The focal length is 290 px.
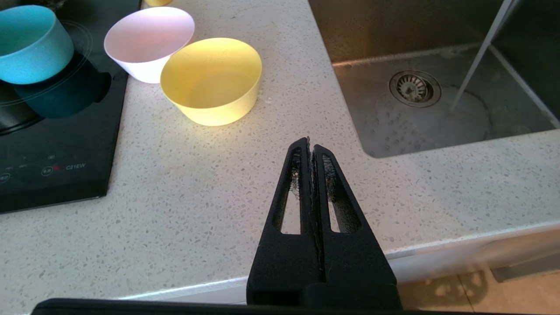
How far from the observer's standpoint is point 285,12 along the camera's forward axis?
0.47m

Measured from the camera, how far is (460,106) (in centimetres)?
62.0

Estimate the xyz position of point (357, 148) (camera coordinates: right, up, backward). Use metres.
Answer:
(0.086, 0.014, -0.327)

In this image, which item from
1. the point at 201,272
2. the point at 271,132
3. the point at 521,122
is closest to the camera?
the point at 201,272

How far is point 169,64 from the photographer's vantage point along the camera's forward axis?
34.4 cm

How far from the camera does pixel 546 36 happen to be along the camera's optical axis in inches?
23.20

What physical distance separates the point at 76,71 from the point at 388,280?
0.50 metres

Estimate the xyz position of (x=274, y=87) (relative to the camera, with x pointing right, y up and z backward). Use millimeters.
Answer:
(-11, 101, -385)

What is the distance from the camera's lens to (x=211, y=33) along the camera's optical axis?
0.45 m

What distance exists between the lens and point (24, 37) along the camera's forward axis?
0.41 metres

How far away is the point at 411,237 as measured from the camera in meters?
0.27

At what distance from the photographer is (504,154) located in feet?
1.02

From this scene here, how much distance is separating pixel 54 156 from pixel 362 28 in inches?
24.30

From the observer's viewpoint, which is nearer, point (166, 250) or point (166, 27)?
point (166, 250)

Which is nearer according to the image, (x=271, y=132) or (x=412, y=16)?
(x=271, y=132)

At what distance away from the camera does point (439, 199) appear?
0.949ft

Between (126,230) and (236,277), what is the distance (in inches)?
5.03

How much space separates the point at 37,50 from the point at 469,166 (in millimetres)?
540

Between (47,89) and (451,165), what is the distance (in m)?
0.53

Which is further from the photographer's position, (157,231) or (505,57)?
(505,57)

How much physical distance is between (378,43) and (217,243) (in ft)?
2.00

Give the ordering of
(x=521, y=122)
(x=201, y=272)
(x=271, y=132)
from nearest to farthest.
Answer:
1. (x=201, y=272)
2. (x=271, y=132)
3. (x=521, y=122)

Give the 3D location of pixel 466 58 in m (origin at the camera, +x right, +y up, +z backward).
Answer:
(0.454, 0.253, -0.695)
